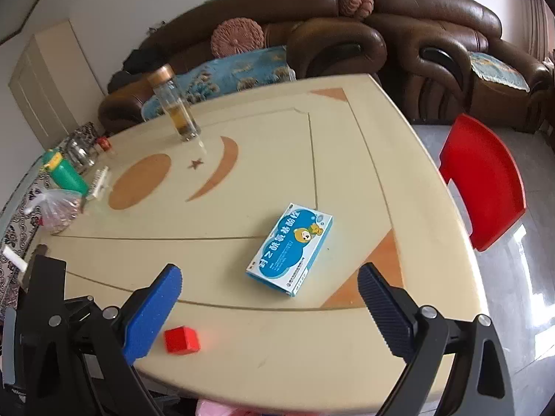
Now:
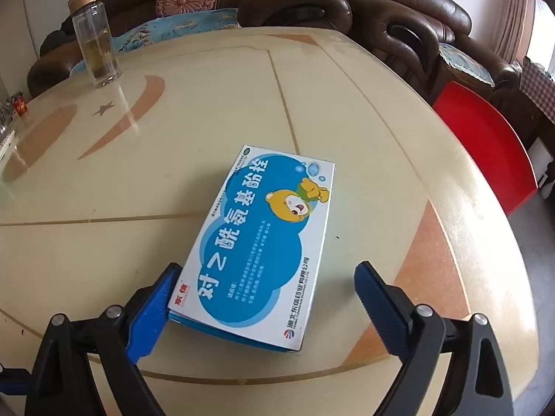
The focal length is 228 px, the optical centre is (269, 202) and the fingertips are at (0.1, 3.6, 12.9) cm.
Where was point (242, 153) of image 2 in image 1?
[289, 207]
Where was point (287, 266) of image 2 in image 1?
[294, 259]
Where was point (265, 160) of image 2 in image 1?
[298, 212]
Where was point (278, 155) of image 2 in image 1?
[305, 209]
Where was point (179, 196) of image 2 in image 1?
[255, 227]
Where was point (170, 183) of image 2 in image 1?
[250, 220]
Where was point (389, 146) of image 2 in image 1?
[374, 196]
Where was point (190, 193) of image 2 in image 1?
[261, 226]
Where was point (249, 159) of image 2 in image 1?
[291, 211]
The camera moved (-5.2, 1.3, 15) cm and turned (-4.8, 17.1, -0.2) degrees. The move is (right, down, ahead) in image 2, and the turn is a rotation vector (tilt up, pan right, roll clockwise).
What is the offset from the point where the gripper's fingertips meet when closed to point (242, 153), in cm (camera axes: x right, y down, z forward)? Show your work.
Same point in image 1: (289, 207)
Lens distortion: small
Without the rotation = (289, 207) rotated by (4.8, -17.1, 0.2) degrees = (220, 188)
Disparity in y = 188 - 153 = 35 px
Pixels from centre = 188 - 202 = -14 px
Depth = (focal length * move down - pixels from centre * move ahead) / disparity = (228 * 1.3 - (-14) * 15) / 35 = (296.4 - (-210)) / 35 = 506.4 / 35 = 14.5 cm
Right of the camera = (x - centre x) * depth / focal length = (242 - 269) * 14.5 / 228 = -1.7 cm
Down from the camera = (y - centre y) * depth / focal length = (153 - 202) * 14.5 / 228 = -3.1 cm
Offset = (right, down, depth) - fingertips = (-1.7, -3.1, 14.5) - (0.1, 3.6, 12.9) = (-1.8, -6.7, 1.6) cm
Would closing now pinch that exact spot? no
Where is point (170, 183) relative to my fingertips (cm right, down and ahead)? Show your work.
Same point in image 1: (250, 220)
Lens distortion: too large to triangulate
Depth ~ 15.4 cm
Right of the camera ~ -7.2 cm
Down from the camera ~ -1.4 cm
Offset = (right, down, depth) - fingertips = (-7.2, -1.4, 15.4) - (0.1, 3.6, 12.9) = (-7.3, -5.0, 2.5) cm
Would closing now pinch that exact spot? no
